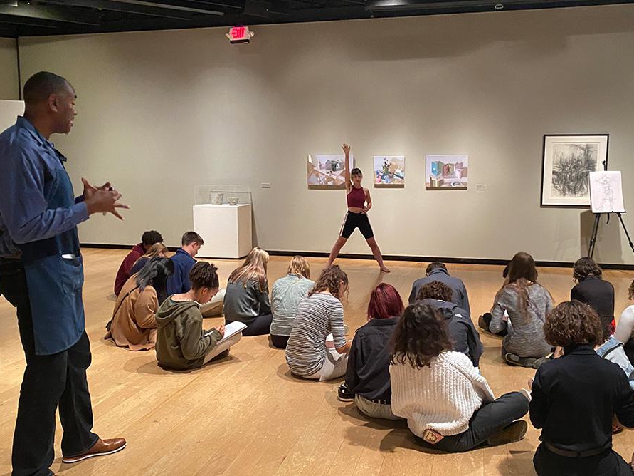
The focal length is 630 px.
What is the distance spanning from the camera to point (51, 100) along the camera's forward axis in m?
2.96

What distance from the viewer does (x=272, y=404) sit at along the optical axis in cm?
442

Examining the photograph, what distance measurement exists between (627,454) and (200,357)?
3126 millimetres

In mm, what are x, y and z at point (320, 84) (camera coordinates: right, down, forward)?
(63, -2722, 11164)

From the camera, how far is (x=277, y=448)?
12.2ft

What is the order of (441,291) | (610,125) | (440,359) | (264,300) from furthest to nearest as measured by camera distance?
1. (610,125)
2. (264,300)
3. (441,291)
4. (440,359)

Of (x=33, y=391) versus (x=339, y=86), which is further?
(x=339, y=86)

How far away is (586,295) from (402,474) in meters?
2.57

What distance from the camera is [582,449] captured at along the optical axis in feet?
9.62

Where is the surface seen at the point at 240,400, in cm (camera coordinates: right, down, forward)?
(-55, 116, 449)

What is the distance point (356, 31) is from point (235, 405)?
816 centimetres

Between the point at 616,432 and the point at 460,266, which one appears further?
the point at 460,266

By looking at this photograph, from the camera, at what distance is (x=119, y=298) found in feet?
19.2

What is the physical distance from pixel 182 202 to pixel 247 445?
29.0ft

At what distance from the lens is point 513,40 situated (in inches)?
403

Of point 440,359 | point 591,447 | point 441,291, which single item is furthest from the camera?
point 441,291

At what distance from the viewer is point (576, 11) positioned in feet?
32.7

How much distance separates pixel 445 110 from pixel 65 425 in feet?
28.3

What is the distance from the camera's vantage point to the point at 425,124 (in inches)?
423

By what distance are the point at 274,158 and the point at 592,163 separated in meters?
5.41

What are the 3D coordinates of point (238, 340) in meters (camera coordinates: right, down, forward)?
(-0.69, 0.90, 5.57)

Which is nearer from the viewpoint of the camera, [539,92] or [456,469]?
[456,469]

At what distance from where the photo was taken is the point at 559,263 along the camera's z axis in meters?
10.4
